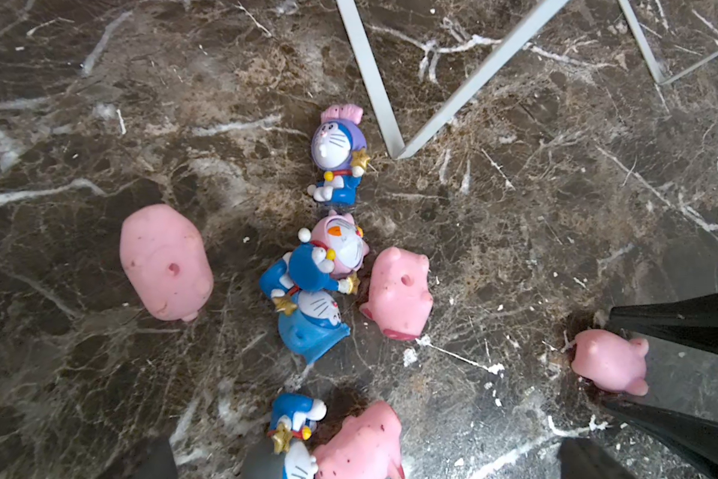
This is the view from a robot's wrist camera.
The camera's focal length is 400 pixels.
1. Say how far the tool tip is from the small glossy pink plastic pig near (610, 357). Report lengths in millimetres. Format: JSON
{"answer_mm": 207}
